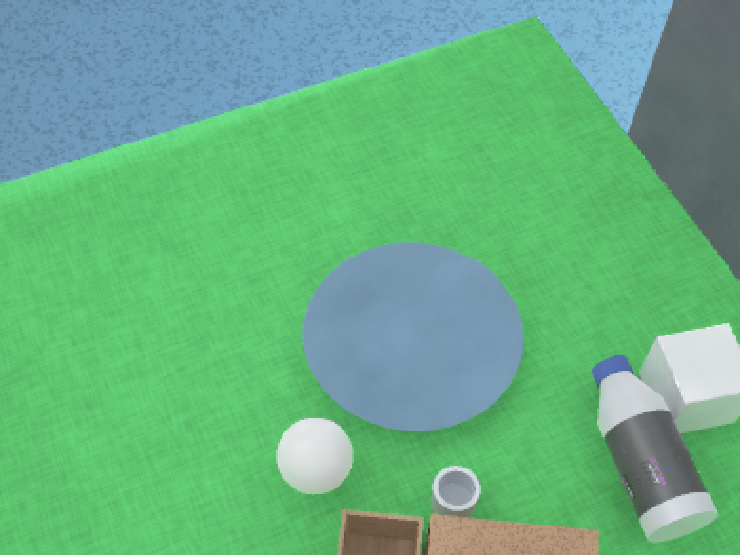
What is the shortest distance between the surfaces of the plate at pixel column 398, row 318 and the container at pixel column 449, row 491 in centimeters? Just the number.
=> 3.7
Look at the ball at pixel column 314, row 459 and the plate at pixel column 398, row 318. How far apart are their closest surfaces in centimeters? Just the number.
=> 2.3
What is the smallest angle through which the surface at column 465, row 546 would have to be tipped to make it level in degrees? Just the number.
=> 0
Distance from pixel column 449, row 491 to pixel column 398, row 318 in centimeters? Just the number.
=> 15.8
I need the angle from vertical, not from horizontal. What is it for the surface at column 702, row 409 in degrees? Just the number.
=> 1
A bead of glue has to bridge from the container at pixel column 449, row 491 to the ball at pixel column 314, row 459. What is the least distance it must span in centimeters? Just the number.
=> 6.2
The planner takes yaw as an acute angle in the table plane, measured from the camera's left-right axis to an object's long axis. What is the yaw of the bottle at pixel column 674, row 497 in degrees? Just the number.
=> 75
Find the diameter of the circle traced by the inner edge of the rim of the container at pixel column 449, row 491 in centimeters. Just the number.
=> 2.7
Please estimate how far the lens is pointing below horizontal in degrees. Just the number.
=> 56
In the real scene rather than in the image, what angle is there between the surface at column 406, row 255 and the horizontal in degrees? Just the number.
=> 13
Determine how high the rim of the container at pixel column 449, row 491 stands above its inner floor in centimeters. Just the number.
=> 2.4
